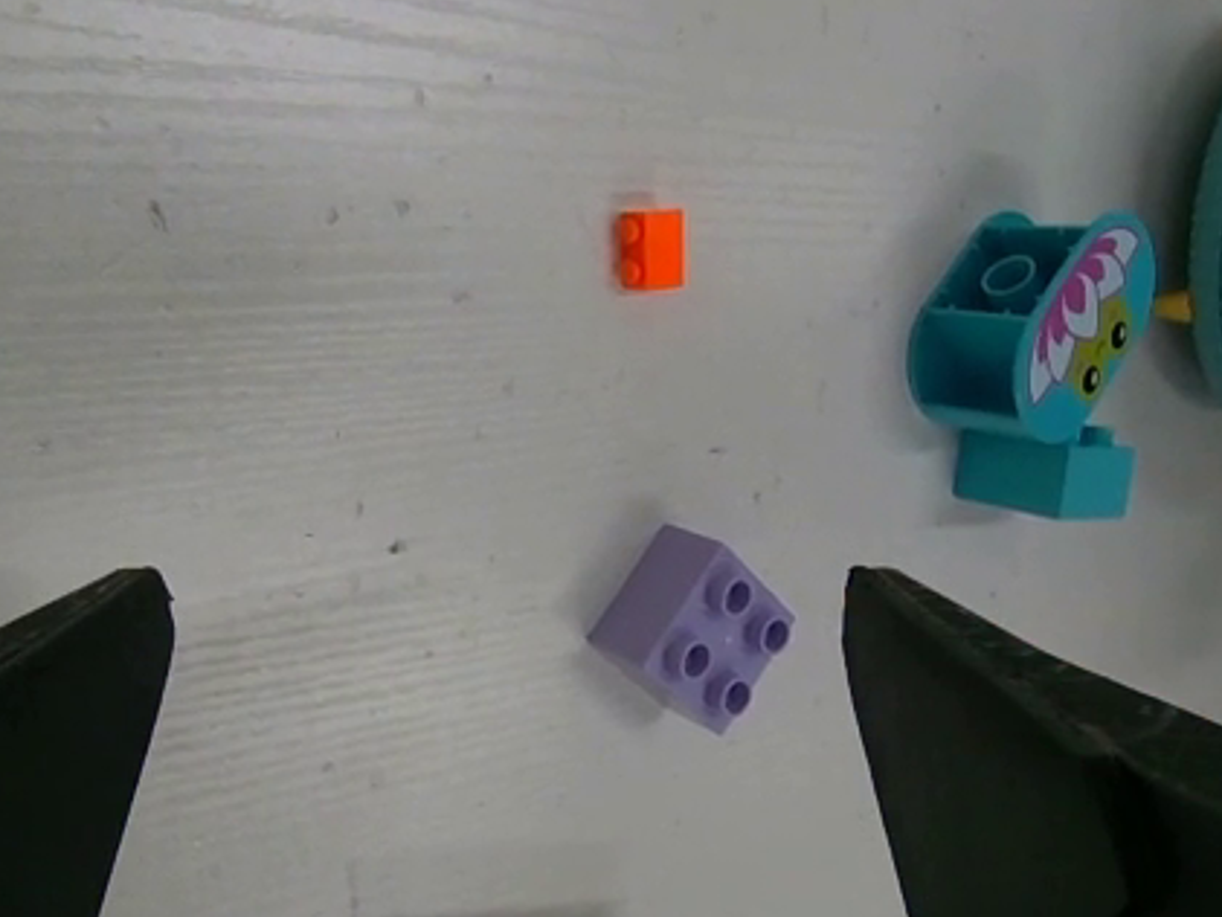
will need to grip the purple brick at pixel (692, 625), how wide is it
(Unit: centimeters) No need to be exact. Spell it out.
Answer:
Four centimetres
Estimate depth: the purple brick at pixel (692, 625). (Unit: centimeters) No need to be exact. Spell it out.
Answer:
Twenty-four centimetres
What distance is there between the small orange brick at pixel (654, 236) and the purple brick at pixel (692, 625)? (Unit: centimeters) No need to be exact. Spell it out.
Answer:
Eight centimetres
